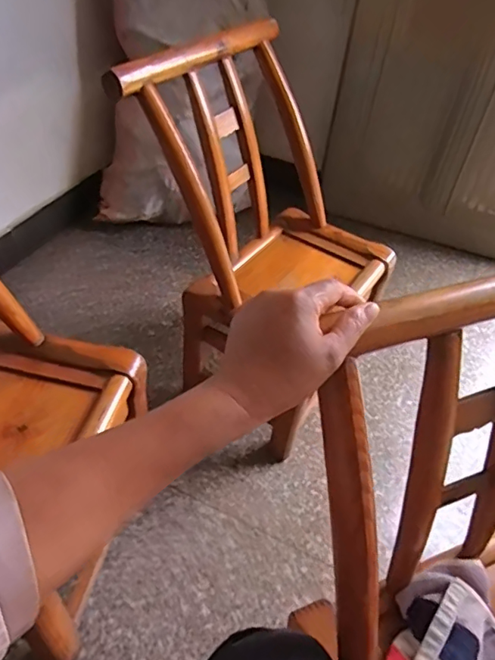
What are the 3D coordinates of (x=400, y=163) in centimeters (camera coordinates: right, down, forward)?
(47.0, -51.0, 156.7)

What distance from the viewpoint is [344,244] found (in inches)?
42.82

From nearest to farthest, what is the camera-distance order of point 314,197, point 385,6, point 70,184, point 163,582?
point 163,582 → point 314,197 → point 385,6 → point 70,184

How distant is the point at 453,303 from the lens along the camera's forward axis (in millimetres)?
417

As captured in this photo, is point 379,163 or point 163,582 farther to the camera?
point 379,163

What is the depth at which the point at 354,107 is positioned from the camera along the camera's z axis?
1.53 m

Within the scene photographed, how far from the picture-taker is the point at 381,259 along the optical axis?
1060mm

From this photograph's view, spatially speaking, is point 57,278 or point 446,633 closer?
point 446,633

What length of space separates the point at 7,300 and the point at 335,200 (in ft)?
4.00

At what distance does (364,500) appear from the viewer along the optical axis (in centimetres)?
41.7

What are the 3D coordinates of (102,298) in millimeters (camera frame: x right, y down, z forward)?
(-387, -84, 1364)

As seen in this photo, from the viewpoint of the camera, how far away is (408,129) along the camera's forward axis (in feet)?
4.93

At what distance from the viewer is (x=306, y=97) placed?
5.590 ft

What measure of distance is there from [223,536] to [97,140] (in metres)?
1.23

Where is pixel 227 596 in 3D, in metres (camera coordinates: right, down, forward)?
(-0.035, 0.463, 0.889)

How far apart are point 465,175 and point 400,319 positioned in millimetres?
1347

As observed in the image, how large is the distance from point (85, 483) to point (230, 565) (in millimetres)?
708

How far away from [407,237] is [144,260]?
2.880ft

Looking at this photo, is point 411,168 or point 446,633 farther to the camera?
point 411,168

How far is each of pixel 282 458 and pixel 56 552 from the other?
0.81 metres

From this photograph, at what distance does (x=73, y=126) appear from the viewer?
4.921ft

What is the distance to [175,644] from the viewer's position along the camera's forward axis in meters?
0.83

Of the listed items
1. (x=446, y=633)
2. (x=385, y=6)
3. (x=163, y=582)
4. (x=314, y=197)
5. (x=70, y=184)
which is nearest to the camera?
(x=446, y=633)
